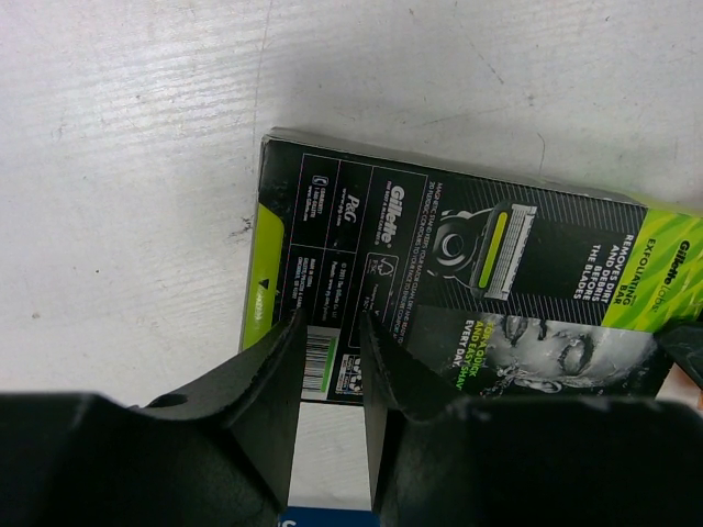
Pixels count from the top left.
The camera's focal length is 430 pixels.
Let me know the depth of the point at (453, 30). About 17.5 cm
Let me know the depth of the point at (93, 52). About 16.4 cm
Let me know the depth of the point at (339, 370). About 16.1 cm
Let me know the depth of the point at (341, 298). About 15.1 cm
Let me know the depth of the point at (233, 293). About 20.6 cm
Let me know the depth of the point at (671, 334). About 16.9 cm
